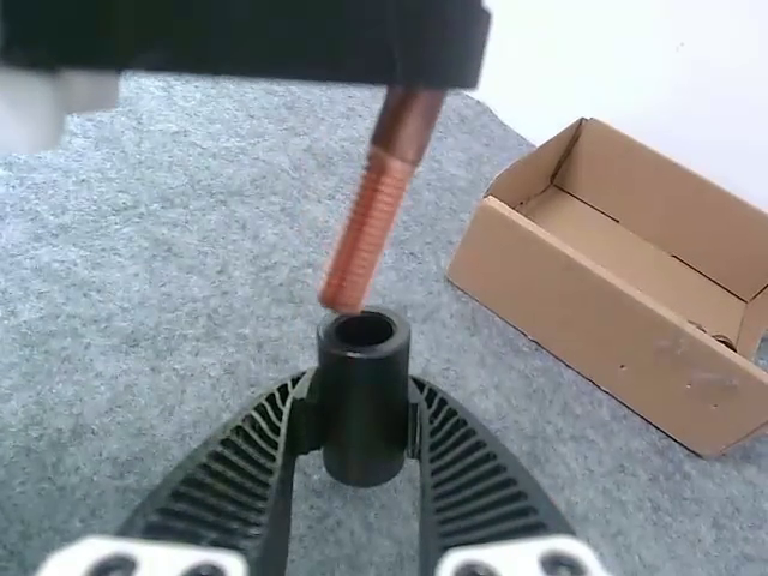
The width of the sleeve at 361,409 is 2.1 centimetres.
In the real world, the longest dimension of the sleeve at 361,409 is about 3.9 centimetres.
